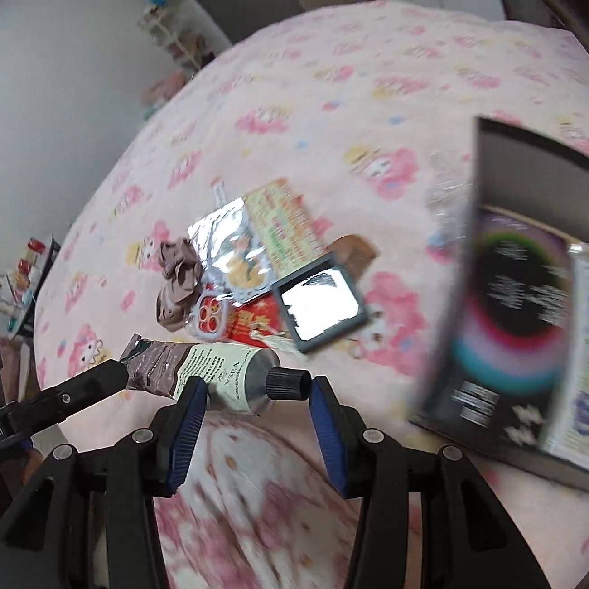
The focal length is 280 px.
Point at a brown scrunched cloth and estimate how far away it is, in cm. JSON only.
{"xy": [177, 281], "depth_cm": 31.9}
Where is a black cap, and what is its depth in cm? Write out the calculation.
Location: (288, 383)
Edges: (286, 400), (290, 368)
Size in the image = √((290 - 286)² + (400 - 368)²) = 32 px
Real size ≈ 1.4 cm
Depth = focal length · real size / size in the image = 280 · 1.4 / 32 = 12.2 cm
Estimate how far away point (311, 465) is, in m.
0.20
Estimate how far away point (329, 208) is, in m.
0.28
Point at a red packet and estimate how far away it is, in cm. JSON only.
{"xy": [252, 322], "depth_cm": 28.2}
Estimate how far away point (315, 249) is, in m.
0.26
